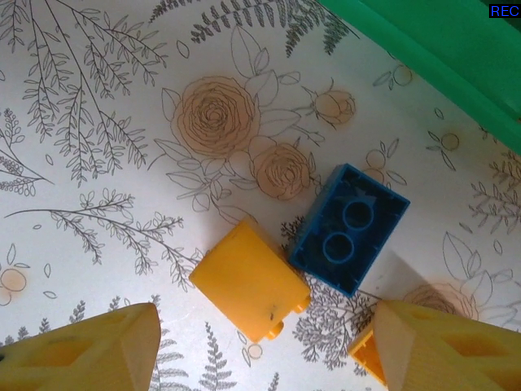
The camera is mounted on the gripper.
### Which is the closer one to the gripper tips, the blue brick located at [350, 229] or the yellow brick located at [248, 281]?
yellow brick

